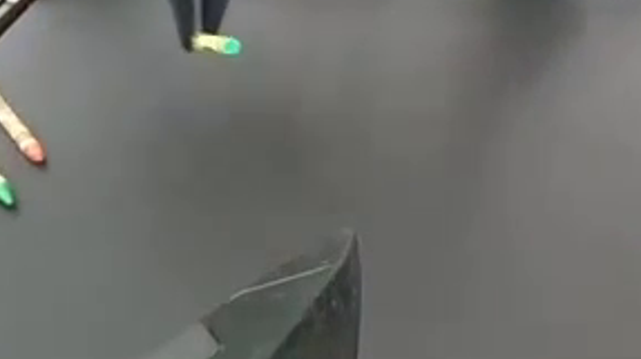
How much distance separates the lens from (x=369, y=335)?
30.8cm

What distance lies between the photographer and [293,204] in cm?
36.8

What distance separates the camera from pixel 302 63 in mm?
455

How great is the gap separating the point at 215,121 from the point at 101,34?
0.127m

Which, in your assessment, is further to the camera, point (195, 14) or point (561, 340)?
point (195, 14)

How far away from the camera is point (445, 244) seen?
33.9 centimetres

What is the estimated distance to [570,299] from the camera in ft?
1.018

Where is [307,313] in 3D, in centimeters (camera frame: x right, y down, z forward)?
(-0.1, 1.4, 7.9)

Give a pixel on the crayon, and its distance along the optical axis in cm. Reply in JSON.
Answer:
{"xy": [213, 43], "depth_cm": 41.0}

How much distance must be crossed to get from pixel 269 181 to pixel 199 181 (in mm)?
35

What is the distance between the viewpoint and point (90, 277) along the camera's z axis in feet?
1.129

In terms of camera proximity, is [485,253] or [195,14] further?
[195,14]

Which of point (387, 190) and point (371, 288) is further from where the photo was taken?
point (387, 190)

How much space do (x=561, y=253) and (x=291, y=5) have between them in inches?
10.68

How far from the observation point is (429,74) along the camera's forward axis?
439 millimetres

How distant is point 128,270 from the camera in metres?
0.345

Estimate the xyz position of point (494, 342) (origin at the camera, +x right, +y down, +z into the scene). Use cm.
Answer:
(7.3, 6.8, 29.8)

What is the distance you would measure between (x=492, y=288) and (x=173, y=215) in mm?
157
